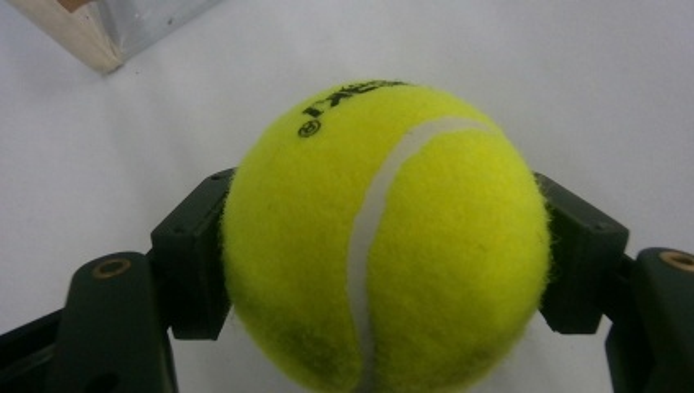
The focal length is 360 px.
### Guess how far the point at 529,329 is from the lens. (Unit: centimeters) Answer in a sentence.
The point at 529,329 appears at a camera distance of 12.3 centimeters.

### Is the point at 526,339 less than 30 centimeters away from where the picture was taken?
yes

### Need depth of the point at 536,20 from the camera. (Unit: centimeters) Answer in a sentence.
Seen from the camera, the point at 536,20 lies at a depth of 12.6 centimeters.

### How far off is the point at 252,239 from whoever took this picture, in centimeters? Answer in a sentence.
Relative to the camera, the point at 252,239 sits at a depth of 6.4 centimeters.

### Find the distance between the point at 377,244 and the camera. (Unit: centimeters) Answer in a sentence.
Measured from the camera, the point at 377,244 is 5.8 centimeters away.

### Tell me if the point at 293,307 is nearer to the camera than 4 centimeters.
no

### What is the true 3D distance from the point at 377,244 to the point at 529,329, in centimeters? Answer in a sentence.
The vector from the point at 377,244 to the point at 529,329 has a length of 9.6 centimeters.

### Find the distance between the point at 526,339 and the point at 36,90. (Unit: centimeters) Answer in a sentence.
The Euclidean distance from the point at 526,339 to the point at 36,90 measures 21.9 centimeters.

